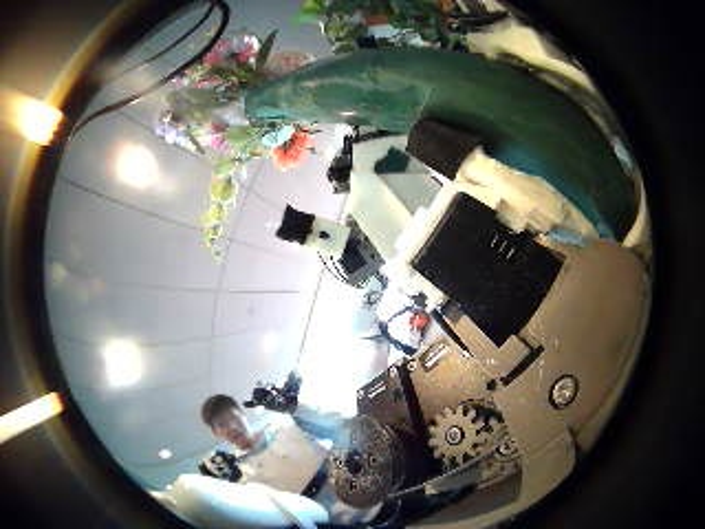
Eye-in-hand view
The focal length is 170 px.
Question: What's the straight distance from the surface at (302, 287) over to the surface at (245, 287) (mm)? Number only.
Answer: 1176

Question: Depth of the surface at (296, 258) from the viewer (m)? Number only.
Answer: 2.542

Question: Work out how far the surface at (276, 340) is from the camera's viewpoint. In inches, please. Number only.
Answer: 94.9

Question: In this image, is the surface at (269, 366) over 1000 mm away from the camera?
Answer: Yes

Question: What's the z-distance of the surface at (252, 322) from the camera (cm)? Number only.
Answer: 192.0

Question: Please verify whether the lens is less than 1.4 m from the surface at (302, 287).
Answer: No

